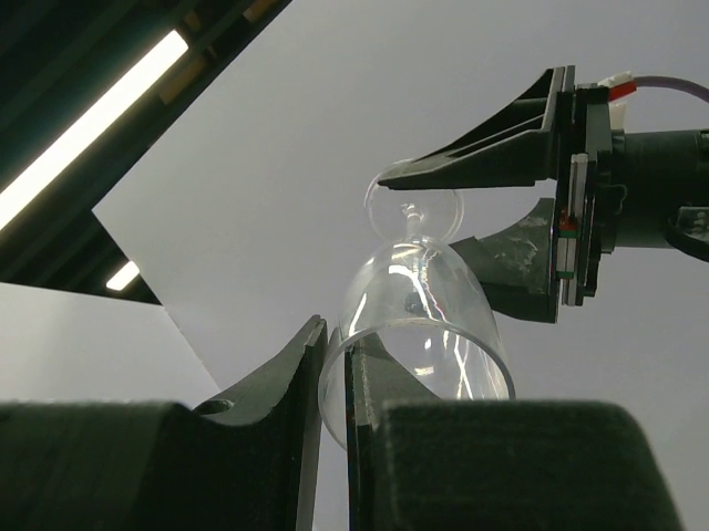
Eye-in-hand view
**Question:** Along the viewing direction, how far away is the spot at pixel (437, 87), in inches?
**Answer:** About 30 inches.

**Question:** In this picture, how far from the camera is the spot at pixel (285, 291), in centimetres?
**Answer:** I'd estimate 77 centimetres.

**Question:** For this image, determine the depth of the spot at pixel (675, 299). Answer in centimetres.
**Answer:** The depth is 61 centimetres.

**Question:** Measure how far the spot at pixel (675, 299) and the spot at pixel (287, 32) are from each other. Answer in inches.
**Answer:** 33 inches

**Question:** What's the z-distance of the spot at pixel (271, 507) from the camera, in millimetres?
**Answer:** It's roughly 66 millimetres from the lens.

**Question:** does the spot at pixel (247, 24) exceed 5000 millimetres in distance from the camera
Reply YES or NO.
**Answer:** NO

